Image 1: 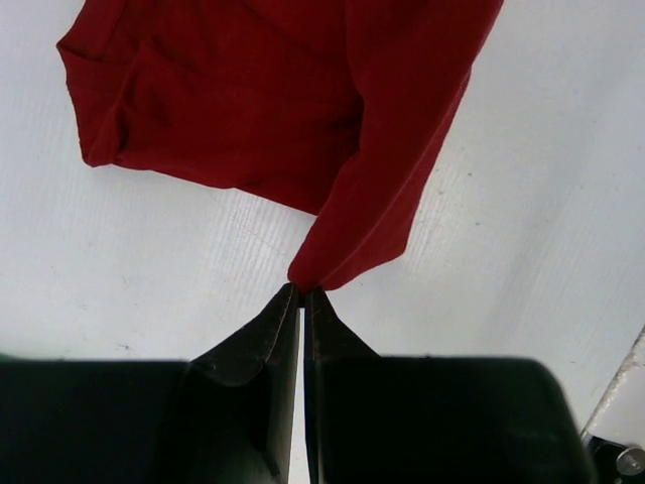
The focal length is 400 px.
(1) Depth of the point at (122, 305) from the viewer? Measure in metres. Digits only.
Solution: 0.324
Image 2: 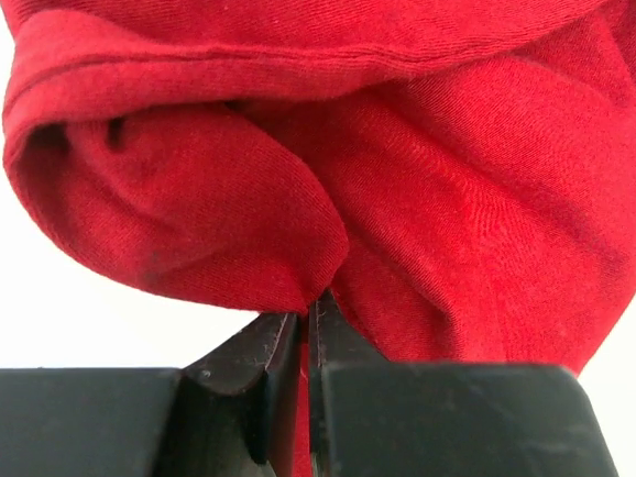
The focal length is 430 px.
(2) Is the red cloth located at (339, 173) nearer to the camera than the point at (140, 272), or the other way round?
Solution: point at (140, 272)
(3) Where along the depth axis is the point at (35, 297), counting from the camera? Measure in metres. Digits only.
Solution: 0.149
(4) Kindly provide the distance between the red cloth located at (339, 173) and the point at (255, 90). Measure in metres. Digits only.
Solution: 0.038
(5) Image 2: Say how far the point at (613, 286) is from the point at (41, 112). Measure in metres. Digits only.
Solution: 0.172
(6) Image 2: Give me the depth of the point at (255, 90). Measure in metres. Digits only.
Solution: 0.099
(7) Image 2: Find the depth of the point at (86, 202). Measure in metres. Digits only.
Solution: 0.103
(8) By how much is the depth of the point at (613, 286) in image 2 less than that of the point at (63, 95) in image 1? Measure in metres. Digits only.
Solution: 0.138
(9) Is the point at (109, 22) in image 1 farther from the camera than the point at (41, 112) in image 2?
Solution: yes
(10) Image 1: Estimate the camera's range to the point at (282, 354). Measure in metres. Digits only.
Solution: 0.082
